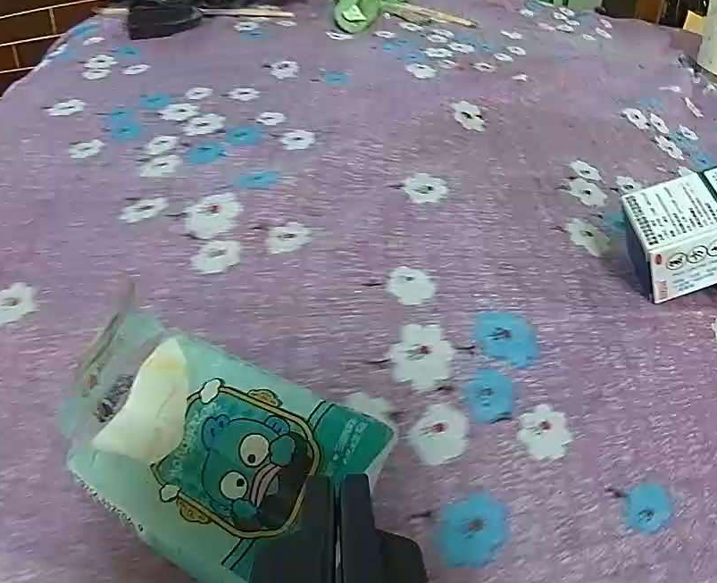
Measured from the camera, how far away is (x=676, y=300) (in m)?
0.216

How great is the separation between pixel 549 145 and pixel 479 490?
231mm

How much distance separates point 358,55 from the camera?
38.9 centimetres

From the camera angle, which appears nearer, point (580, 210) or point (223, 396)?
point (223, 396)

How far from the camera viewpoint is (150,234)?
0.724 feet

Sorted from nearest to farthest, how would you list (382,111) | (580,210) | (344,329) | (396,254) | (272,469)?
(272,469), (344,329), (396,254), (580,210), (382,111)

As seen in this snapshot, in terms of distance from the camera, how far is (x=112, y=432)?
122 mm

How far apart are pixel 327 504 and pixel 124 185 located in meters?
0.203

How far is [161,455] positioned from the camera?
119 millimetres

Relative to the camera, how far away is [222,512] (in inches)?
4.44

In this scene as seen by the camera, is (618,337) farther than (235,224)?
No

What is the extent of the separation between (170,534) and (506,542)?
89 millimetres

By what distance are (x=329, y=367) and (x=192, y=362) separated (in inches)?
2.20

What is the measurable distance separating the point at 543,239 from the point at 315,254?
0.102 metres

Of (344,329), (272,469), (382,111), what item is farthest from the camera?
(382,111)

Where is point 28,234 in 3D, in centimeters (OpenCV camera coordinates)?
(-15.0, -3.0, 21.7)

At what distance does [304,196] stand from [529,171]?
0.403 ft

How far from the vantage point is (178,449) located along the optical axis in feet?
0.394

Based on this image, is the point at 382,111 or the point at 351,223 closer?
the point at 351,223

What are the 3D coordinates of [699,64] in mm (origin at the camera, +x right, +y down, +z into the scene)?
(407, -282, 525)

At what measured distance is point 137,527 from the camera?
11.3cm

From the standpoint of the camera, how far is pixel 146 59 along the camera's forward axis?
37.8 centimetres

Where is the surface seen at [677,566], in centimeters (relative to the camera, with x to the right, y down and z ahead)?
(9.8, 8.0, 13.0)
